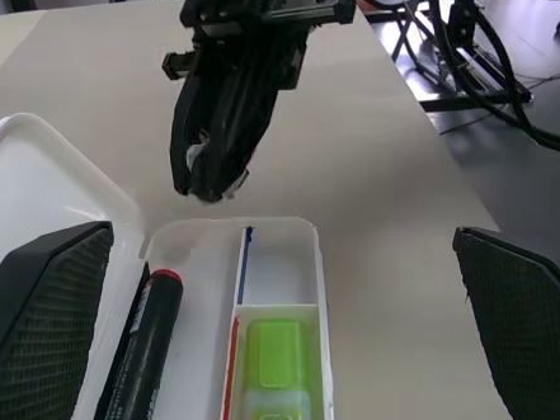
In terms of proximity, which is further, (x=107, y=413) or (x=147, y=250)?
(x=147, y=250)

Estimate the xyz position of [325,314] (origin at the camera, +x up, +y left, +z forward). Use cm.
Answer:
(-4.7, -2.0, 22.9)

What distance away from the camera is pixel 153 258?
0.848ft

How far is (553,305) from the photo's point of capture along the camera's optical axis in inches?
2.89

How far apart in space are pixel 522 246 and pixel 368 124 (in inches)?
11.26

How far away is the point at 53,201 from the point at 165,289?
0.212ft

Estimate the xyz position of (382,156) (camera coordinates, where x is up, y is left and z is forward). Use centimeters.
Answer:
(3.5, -6.6, 32.9)

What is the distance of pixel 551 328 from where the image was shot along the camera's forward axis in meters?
0.073

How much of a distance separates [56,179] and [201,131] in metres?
0.071

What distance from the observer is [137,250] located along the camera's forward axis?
9.92 inches

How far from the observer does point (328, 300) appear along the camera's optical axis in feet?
0.775

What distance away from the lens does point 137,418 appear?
0.181 meters

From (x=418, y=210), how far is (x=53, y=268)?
0.238 meters

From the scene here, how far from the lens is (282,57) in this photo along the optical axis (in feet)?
0.752

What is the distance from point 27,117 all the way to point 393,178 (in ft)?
0.673

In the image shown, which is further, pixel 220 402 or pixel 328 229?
pixel 328 229

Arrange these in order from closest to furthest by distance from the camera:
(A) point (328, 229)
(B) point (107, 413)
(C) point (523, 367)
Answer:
1. (C) point (523, 367)
2. (B) point (107, 413)
3. (A) point (328, 229)

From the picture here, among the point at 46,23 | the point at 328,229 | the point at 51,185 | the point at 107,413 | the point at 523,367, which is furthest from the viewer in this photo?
the point at 46,23

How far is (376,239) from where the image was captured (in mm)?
266

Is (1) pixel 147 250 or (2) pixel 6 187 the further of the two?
(1) pixel 147 250

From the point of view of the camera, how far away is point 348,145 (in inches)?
13.47

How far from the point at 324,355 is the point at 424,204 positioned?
0.119 meters

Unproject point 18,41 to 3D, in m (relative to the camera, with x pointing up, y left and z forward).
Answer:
(0.196, 0.302, 0.558)
